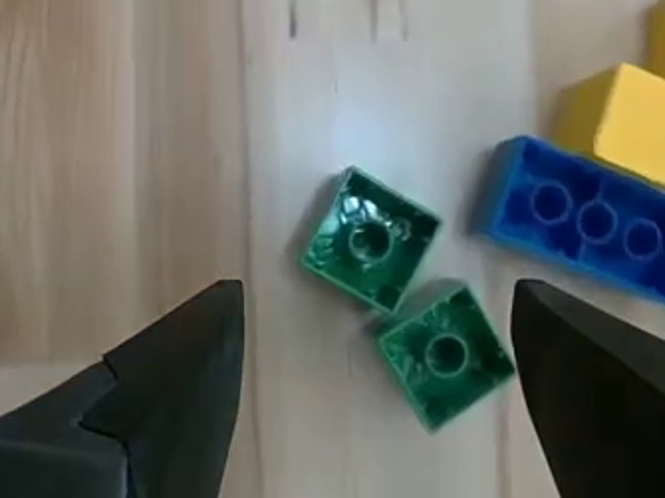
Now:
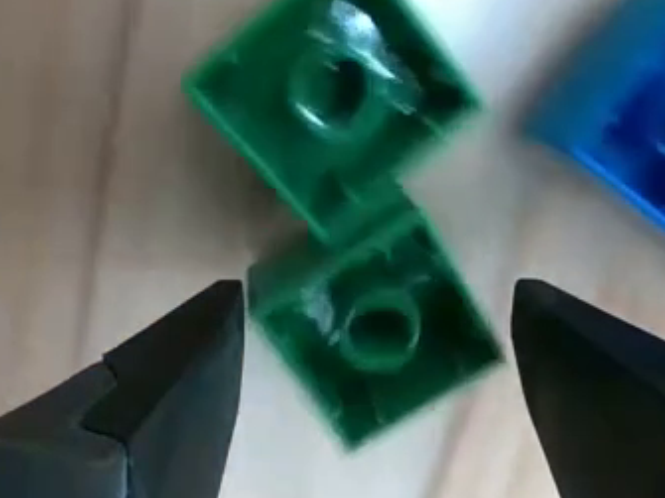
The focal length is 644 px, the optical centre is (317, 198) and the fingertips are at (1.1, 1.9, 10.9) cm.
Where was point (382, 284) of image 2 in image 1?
[439, 331]
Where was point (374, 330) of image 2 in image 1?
[442, 357]
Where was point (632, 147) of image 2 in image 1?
[529, 223]
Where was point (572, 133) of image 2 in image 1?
[492, 226]
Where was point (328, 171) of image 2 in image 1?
[383, 284]
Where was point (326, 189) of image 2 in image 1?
[386, 291]
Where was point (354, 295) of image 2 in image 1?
[426, 339]
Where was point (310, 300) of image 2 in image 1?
[390, 354]
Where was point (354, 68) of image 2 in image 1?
[375, 226]
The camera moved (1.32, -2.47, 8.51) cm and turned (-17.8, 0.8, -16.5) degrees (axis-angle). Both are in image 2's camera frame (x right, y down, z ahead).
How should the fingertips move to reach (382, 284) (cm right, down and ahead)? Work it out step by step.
In image 1: (439, 331)
Lens distortion: small
Without the rotation = (439, 331) rotated by (17.8, -0.8, 16.5) degrees = (414, 159)
Parallax in y = 159 − 284 = -125 px
Pixels from centre = 159 − 198 = -39 px
Depth = (focal length × move down − pixels from centre × move ahead) / parallax = (644 × (-2.47) − (-39) × 8.51) / (-125) = (-1590.68 − (-331.89)) / (-125) = -1258.79 / (-125) = 10.1 cm
Right of the camera = (x − centre x) × depth / focal length = (382 − 317) × 10.1 / 644 = 1.0 cm
Down from the camera = (y − centre y) × depth / focal length = (284 − 198) × 10.1 / 644 = 1.3 cm
Offset = (right, down, depth) − fingertips = (1.0, 1.3, 10.1) − (1.1, 1.9, 10.9) = (-0.1, -0.6, -0.8) cm
Between the fingers? yes
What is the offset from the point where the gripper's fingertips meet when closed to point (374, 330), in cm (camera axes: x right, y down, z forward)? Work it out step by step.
In image 1: (442, 357)
Lens distortion: small
Without the rotation = (442, 357) rotated by (17.8, -0.8, 16.5) degrees = (408, 183)
Parallax in y = 183 − 330 = -147 px
Pixels from centre = 183 − 198 = -15 px
Depth = (focal length × move down − pixels from centre × move ahead) / parallax = (644 × (-2.47) − (-15) × 8.51) / (-147) = (-1590.68 − (-127.65)) / (-147) = -1463.03 / (-147) = 10.0 cm
Right of the camera = (x − centre x) × depth / focal length = (374 − 317) × 10.0 / 644 = 0.9 cm
Down from the camera = (y − centre y) × depth / focal length = (330 − 198) × 10.0 / 644 = 2.0 cm
Offset = (right, down, depth) − fingertips = (0.9, 2.0, 10.0) − (1.1, 1.9, 10.9) = (-0.2, 0.1, -0.9) cm
Between the fingers? yes
